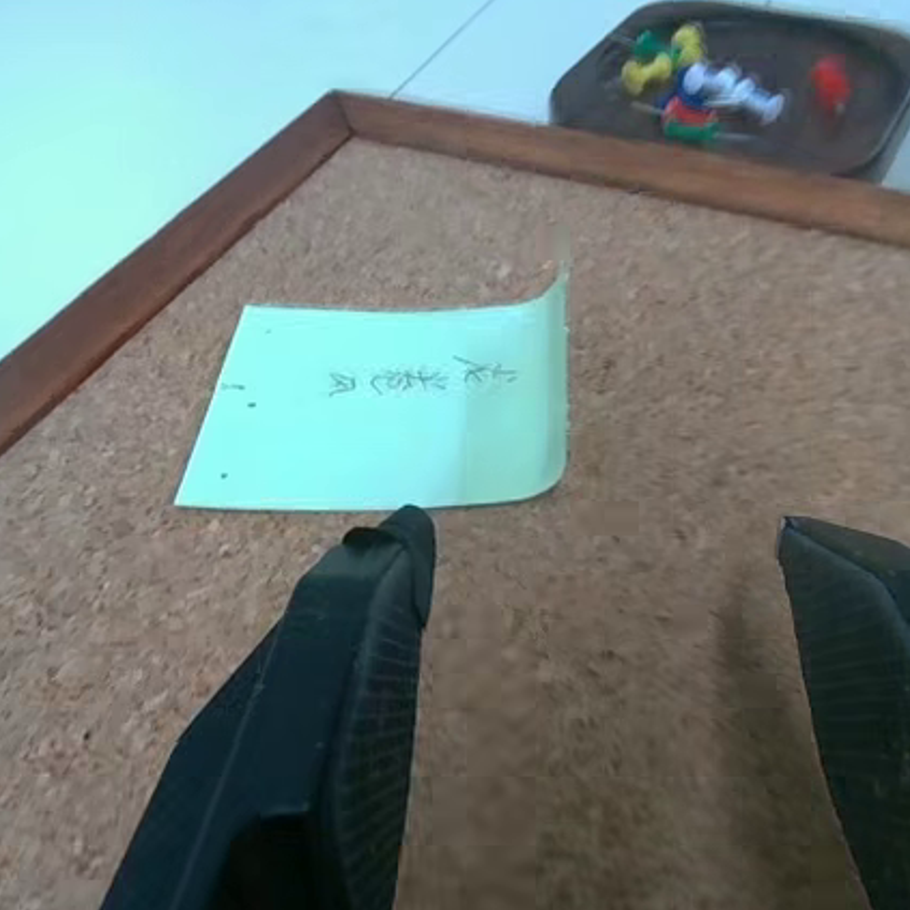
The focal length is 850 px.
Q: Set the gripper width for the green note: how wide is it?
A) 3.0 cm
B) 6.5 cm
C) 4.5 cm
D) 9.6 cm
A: B
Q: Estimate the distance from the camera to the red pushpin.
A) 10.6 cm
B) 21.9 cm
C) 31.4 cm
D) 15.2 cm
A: B
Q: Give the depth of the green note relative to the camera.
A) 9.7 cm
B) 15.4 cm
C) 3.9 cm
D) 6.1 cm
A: B
